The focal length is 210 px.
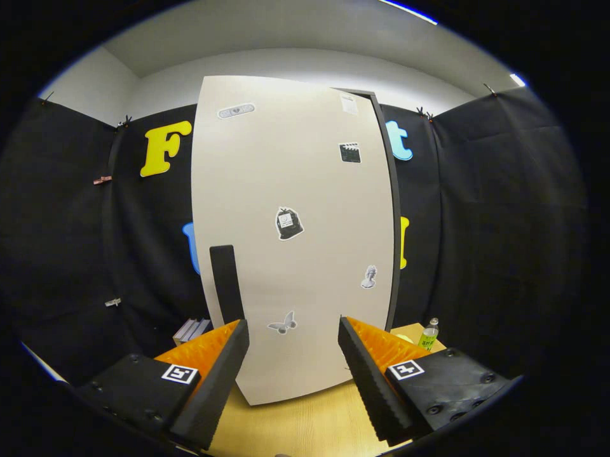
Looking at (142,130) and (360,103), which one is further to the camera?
(142,130)

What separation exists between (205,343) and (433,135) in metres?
1.396

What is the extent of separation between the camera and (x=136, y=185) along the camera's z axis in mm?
728

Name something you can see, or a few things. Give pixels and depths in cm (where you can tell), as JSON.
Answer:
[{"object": "bottle", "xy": [429, 335], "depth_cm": 54.4}, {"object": "shoe cabinet door", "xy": [292, 242]}]

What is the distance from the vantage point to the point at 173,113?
28.74 inches

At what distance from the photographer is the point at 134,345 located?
62.7cm

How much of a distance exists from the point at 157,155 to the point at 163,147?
5.2cm

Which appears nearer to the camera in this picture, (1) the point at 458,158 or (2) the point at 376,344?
(2) the point at 376,344

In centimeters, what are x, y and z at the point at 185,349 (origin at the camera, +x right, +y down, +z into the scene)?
(-6.8, 8.0, 8.6)

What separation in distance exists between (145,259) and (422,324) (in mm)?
1621

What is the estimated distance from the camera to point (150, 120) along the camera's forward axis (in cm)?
70.9

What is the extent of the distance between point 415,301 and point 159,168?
155.1 centimetres

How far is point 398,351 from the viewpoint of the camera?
0.282ft

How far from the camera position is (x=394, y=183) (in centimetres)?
39.3

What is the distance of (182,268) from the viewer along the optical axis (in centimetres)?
78.1

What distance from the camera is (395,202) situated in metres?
0.395

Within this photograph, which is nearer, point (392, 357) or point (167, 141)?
point (392, 357)

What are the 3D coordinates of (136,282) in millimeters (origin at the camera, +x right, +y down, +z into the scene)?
(-791, 288, 716)
